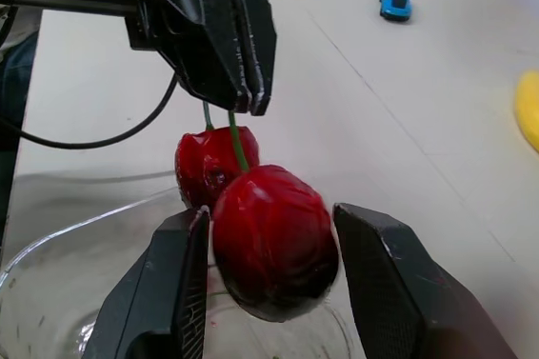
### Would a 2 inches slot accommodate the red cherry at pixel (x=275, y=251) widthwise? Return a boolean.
True

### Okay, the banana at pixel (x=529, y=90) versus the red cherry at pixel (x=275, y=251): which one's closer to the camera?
The red cherry.

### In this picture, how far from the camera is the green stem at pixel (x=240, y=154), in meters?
0.107 meters.

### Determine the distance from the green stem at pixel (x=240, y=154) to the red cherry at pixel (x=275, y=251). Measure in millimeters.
39 millimeters.

